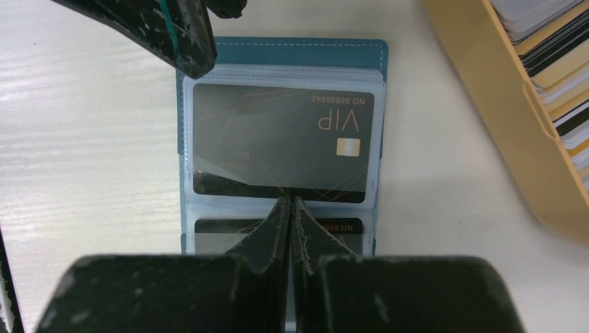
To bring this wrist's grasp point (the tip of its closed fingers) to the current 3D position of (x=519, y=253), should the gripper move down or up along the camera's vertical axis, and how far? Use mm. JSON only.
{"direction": "down", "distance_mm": 30}

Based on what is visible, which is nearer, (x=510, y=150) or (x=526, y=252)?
(x=510, y=150)

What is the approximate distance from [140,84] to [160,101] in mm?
13

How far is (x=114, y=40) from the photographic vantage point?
5.93 inches

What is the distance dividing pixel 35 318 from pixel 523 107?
26.5 centimetres

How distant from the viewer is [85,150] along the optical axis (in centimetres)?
15.7

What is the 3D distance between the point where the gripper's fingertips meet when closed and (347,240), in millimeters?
35

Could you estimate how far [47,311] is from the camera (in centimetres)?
3.1

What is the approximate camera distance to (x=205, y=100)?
0.143 m

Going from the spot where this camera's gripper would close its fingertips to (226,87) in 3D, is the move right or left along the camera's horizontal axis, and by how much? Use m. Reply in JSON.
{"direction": "left", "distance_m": 0.030}

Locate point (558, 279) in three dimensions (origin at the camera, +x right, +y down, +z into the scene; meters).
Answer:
(0.146, 0.062, 0.163)

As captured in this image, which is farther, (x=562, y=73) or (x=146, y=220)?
(x=146, y=220)

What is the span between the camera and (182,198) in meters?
0.157

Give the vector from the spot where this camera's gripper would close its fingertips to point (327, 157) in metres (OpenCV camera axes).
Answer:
(0.018, -0.021, -0.005)

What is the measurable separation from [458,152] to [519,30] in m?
0.062

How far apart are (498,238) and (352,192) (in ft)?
0.286

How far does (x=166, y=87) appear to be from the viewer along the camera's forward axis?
153 millimetres

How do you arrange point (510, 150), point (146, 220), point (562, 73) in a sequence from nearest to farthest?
point (562, 73) < point (510, 150) < point (146, 220)

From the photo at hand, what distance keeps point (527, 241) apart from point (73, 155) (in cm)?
24.8

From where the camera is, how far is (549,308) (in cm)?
16.5

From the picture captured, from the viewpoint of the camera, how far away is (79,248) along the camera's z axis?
16.3 cm

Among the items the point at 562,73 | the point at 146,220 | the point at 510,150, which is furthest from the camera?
the point at 146,220

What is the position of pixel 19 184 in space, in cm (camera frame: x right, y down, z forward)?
(-14.7, 0.9, 16.0)

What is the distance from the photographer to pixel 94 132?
0.513ft

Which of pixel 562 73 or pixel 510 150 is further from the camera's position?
pixel 510 150

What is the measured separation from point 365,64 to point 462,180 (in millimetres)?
79

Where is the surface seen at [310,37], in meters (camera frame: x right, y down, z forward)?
(0.008, -0.063, 0.144)
